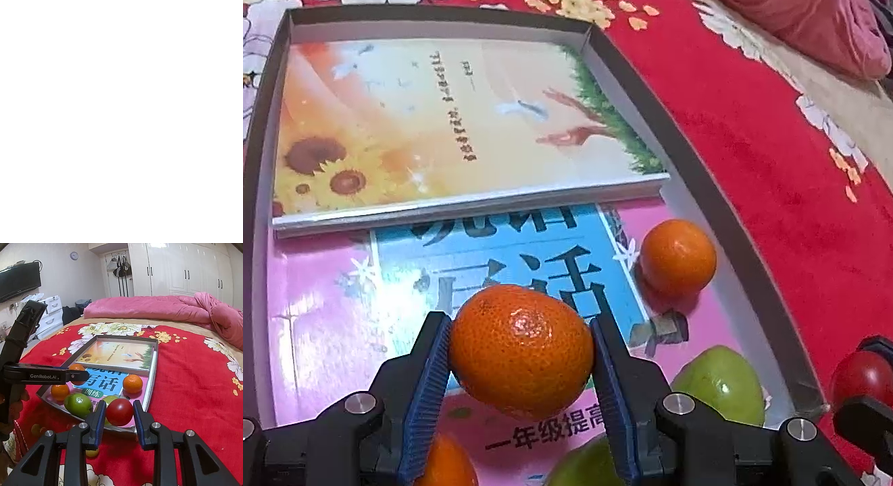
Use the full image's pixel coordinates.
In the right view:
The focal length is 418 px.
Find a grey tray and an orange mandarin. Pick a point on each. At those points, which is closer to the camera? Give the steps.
Grey tray: pixel (258, 133), depth: about 15.9 cm
Orange mandarin: pixel (521, 350), depth: about 10.0 cm
Compare the depths: 10.0 < 15.9
Closer to the camera: orange mandarin
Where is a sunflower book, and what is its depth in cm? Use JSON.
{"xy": [452, 133], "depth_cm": 20.8}
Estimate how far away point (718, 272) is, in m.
0.21
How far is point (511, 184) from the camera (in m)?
0.20
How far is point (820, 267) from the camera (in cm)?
24.3
